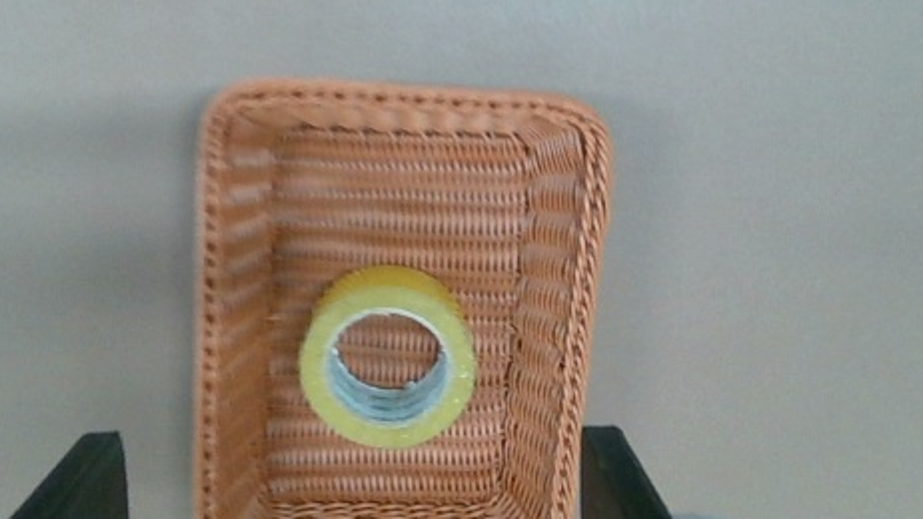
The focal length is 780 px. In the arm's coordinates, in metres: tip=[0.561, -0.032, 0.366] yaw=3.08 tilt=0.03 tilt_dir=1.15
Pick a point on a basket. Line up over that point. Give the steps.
Basket: pixel (400, 102)
Where the gripper would land: (389, 170)
Offset right in the image ≈ 0.008 m
Offset up in the image ≈ 0.050 m
Image right, in the arm's axes = (cos(yaw), sin(yaw)) = (cos(3.08), sin(3.08)) = (-0.998, 0.062)
Image up, in the arm's axes = (-sin(yaw), cos(yaw)) = (-0.062, -0.998)
Move = offset right × image right + offset up × image up = 0.008 × (-0.998, 0.062) + 0.050 × (-0.062, -0.998) = (-0.011, -0.049) m
Goal = tip + move = (0.561, -0.032) + (-0.011, -0.049) = (0.550, -0.081) m
Distance to move = √((-0.011)² + (-0.049)²) = 0.050 m
Lined up to begin with (within 0.02 m)? 0.050 ≥ 0.02, so no
